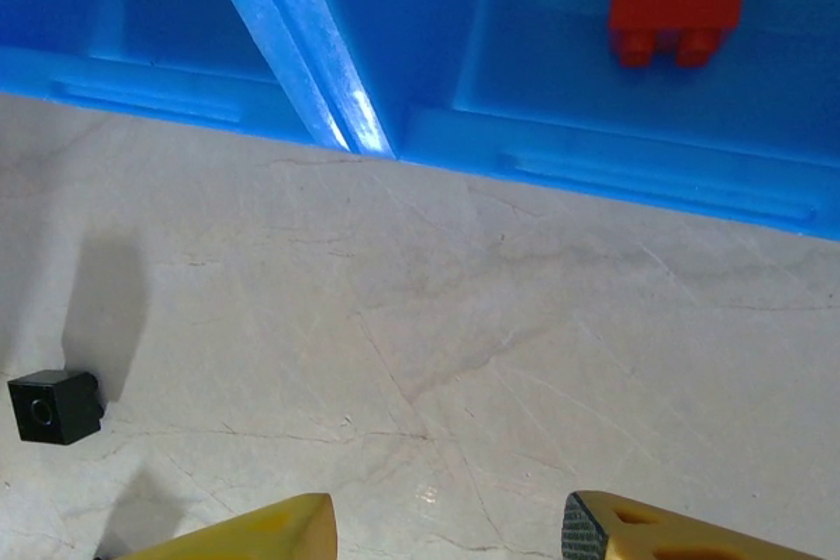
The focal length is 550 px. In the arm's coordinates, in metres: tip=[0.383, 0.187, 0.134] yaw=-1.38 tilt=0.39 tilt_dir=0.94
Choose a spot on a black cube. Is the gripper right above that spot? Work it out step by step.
Black cube: at (52, 405)
Going straight down, the gripper lands at: (536, 354)
Offset right in the image ≈ -0.225 m
Offset up in the image ≈ -0.032 m
Image right, in the arm's axes = (cos(yaw), sin(yaw)) = (cos(-1.38), sin(-1.38)) = (0.190, -0.982)
Image up, in the arm's axes = (-sin(yaw), cos(yaw)) = (0.982, 0.190)
Move = offset right · image right + offset up · image up = -0.225 · (0.190, -0.982) + (-0.032) · (0.982, 0.190) = (-0.074, 0.215) m
Target = tip + move = (0.383, 0.187) + (-0.074, 0.215) = (0.309, 0.402) m
Length of the move = √((-0.074)² + 0.215²) = 0.227 m
Lined up (within 0.02 m)? 0.227 ≥ 0.02, so no
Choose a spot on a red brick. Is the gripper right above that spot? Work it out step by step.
Red brick: at (672, 14)
Going straight down, the gripper lands at: (536, 354)
Offset right in the image ≈ 0.038 m
Offset up in the image ≈ 0.103 m
Image right, in the arm's axes = (cos(yaw), sin(yaw)) = (cos(-1.38), sin(-1.38)) = (0.190, -0.982)
Image up, in the arm's axes = (-sin(yaw), cos(yaw)) = (0.982, 0.190)
Move = offset right · image right + offset up · image up = 0.038 · (0.190, -0.982) + 0.103 · (0.982, 0.190) = (0.108, -0.018) m
Target = tip + move = (0.383, 0.187) + (0.108, -0.018) = (0.491, 0.169) m
Length of the move = √(0.108² + (-0.018)²) = 0.109 m
Lined up (within 0.02 m)? 0.109 ≥ 0.02, so no
